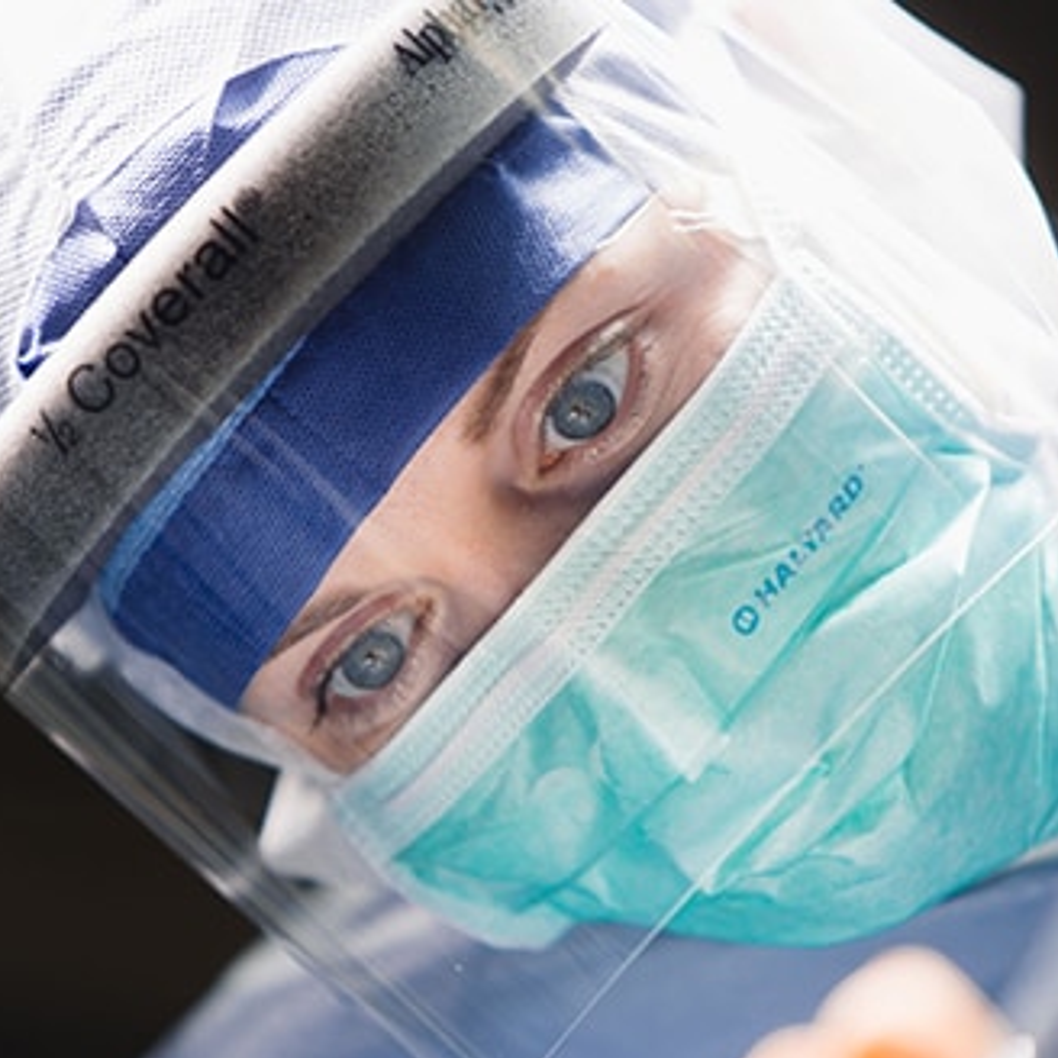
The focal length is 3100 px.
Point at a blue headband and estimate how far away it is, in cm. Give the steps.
Location: (333, 379)
Edges: (120, 630), (546, 114)
Size in pixels = √((546 − 120)² + (630 − 114)²) = 669 px
Actual size ≈ 11.6 cm
Distance = focal length × actual size ÷ size in pixels = 3100 × 11.6 ÷ 669 = 53.8 cm
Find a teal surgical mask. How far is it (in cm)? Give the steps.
Location: (762, 672)
Edges: (414, 898), (1040, 485)
Size in pixels = √((1040 − 414)² + (898 − 485)²) = 750 px
Actual size ≈ 13.8 cm
Distance = focal length × actual size ÷ size in pixels = 3100 × 13.8 ÷ 750 = 57.0 cm
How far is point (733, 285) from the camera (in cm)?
55.3
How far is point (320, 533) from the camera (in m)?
0.546
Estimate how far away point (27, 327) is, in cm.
54.7
